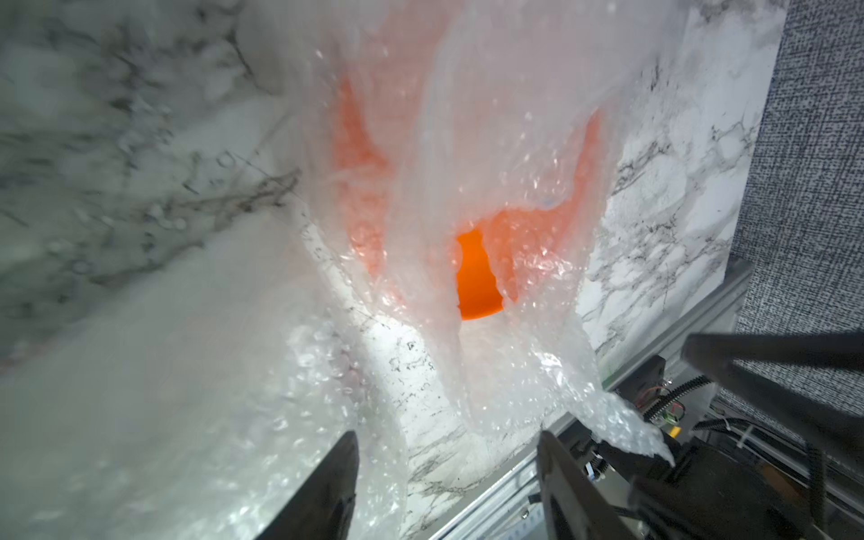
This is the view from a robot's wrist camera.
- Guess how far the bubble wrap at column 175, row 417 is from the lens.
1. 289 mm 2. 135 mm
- 2
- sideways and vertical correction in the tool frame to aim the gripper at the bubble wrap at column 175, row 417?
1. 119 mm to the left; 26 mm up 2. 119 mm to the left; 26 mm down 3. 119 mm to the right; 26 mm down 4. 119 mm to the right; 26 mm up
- 2
